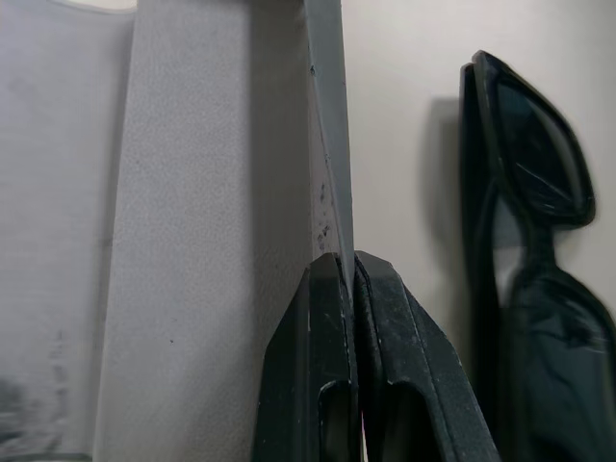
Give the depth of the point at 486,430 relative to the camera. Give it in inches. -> about 2.1 in
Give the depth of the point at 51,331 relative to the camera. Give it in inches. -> about 4.1 in
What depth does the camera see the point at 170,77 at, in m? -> about 0.136 m
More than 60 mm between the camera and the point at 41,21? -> yes
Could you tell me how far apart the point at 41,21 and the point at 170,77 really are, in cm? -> about 5.9 cm
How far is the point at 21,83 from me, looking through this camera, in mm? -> about 134 mm
